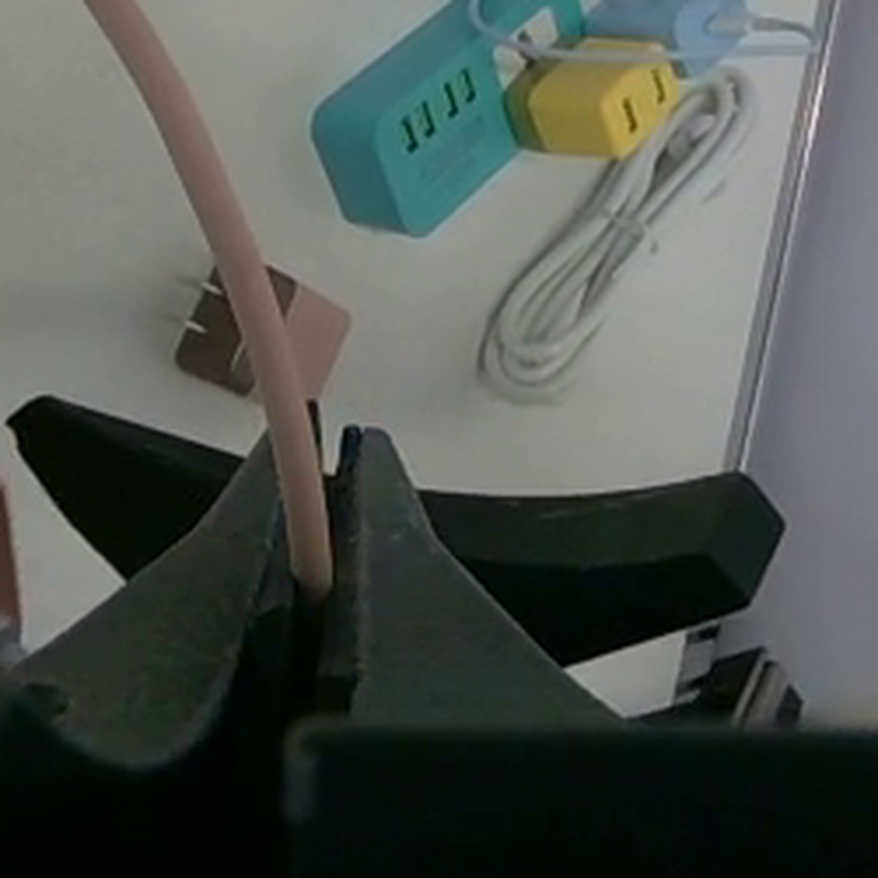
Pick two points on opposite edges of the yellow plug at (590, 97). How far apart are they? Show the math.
True size ≈ 5.5 cm
Endpoints: (512, 97), (673, 97)
Size in pixels = 673 - 512 = 161 px
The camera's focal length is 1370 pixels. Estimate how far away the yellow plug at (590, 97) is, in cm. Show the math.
Depth = focal length * true size / size in pixels = 1370 * 5.5 / 161 = 46.8 cm
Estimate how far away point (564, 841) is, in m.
0.032
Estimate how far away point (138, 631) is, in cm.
8.8
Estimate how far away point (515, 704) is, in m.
0.078
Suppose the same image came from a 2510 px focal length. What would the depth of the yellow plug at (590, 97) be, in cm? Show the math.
Depth = focal length * true size / size in pixels = 2510 * 5.5 / 161 = 85.7 cm
